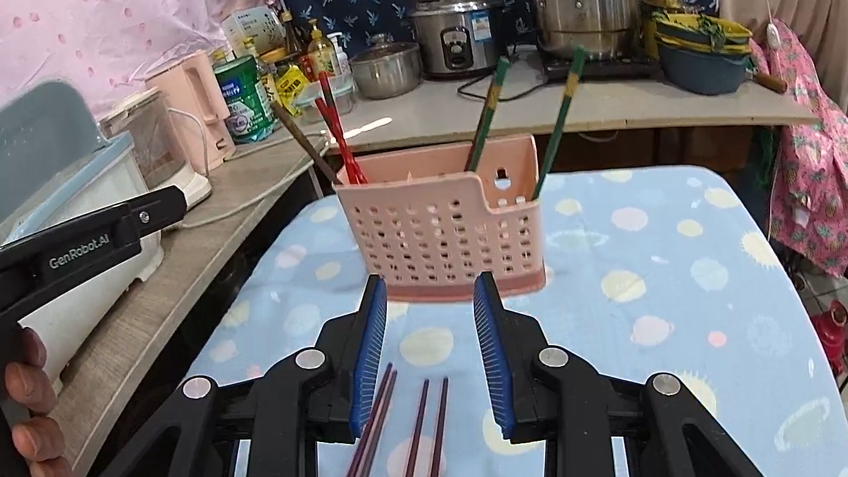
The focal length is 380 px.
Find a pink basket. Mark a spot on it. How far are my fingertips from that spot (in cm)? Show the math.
Where the fingertips would meet: at (432, 298), depth ≈ 12.9 cm
Pink basket: at (428, 222), depth ≈ 33.9 cm
Forward = object depth − fingertip depth = 33.9 − 12.9 = 21.0 cm
Right of the fingertips ≈ -0.2 cm
Down from the fingertips ≈ -1.1 cm
Distance = √(forward² + right² + down²) = √(21.0² + (-0.2)² + (-1.1)²) = 21.0 cm
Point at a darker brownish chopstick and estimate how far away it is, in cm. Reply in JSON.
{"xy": [442, 410], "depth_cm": 28.0}
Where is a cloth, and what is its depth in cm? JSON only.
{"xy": [663, 274], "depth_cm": 33.7}
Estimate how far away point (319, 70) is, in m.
1.064
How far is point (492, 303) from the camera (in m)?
0.102
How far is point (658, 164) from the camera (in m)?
0.748
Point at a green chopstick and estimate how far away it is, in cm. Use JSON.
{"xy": [578, 53], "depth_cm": 24.9}
